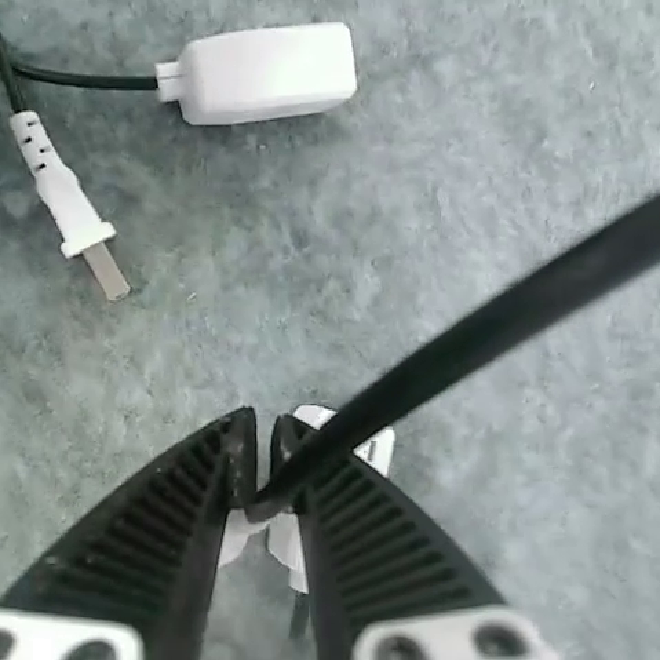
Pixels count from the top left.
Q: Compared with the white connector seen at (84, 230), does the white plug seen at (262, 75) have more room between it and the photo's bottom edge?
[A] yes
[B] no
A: [A] yes
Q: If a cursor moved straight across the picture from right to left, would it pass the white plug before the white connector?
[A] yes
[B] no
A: [A] yes
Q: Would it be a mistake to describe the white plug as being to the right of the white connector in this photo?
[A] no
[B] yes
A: [A] no
